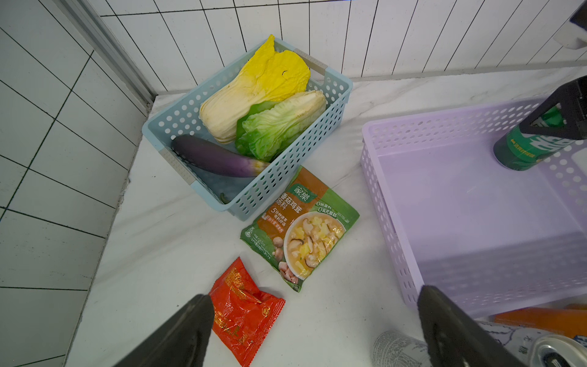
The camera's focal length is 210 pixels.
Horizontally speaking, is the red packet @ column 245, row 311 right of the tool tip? no
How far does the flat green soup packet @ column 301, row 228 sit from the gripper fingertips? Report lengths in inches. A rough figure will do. 9
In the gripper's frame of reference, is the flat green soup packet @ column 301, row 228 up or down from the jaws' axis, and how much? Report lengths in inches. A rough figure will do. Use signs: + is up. -4
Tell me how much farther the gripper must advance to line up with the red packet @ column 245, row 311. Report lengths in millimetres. 106
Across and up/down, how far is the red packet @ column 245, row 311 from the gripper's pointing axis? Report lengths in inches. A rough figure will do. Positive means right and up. -3, -7
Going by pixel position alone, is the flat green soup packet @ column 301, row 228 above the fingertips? yes
